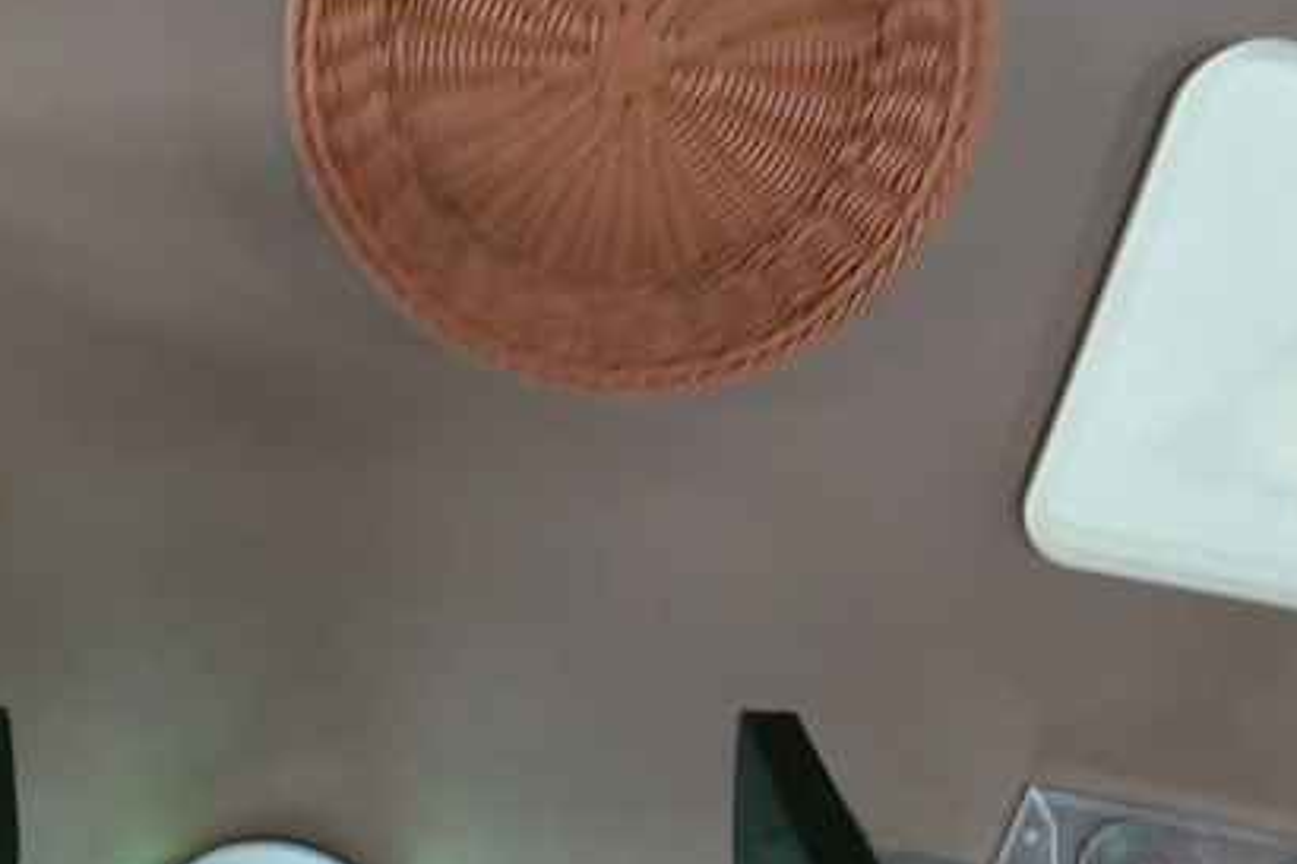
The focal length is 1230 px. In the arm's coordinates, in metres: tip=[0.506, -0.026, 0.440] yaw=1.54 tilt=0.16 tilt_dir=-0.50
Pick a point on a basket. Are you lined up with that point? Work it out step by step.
Basket: pixel (640, 17)
Where the gripper would land: (510, 170)
Gap right in the image ≈ 0.058 m
Gap up in the image ≈ 0.069 m
Image right, in the arm's axes = (cos(yaw), sin(yaw)) = (cos(1.54), sin(1.54)) = (0.031, 1.000)
Image up, in the arm's axes = (-sin(yaw), cos(yaw)) = (-1.000, 0.031)
Move = gap right × image right + gap up × image up = 0.058 × (0.031, 1.000) + 0.069 × (-1.000, 0.031) = (-0.067, 0.060) m
Goal = tip + move = (0.506, -0.026) + (-0.067, 0.060) = (0.439, 0.034) m
Distance to move = √((-0.067)² + 0.060²) = 0.090 m
Lined up (within 0.02 m)? 0.090 ≥ 0.02, so no
